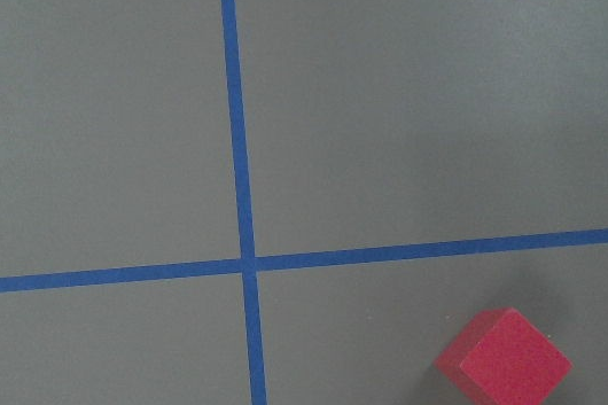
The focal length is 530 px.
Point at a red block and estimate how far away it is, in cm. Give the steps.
Pixel: (500, 361)
Endpoints: (464, 327), (543, 400)
Size in the image = sqrt((543 - 464)^2 + (400 - 327)^2) = 108 px
Real size ≈ 6.4 cm
Distance = focal length * real size / size in the image = 530 * 6.4 / 108 = 31.4 cm
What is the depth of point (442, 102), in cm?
38.5
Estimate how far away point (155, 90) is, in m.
0.38
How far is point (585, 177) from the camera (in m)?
0.38
